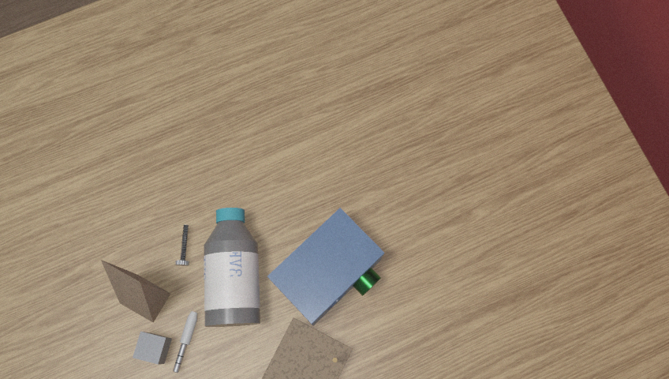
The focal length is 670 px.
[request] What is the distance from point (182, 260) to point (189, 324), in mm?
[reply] 66
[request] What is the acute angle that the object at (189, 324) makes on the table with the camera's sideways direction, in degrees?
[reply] 75
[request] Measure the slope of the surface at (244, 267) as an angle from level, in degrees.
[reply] 35
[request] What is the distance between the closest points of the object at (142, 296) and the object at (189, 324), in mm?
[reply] 30
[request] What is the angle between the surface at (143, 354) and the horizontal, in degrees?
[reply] 0
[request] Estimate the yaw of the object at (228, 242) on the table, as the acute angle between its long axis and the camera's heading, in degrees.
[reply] 4
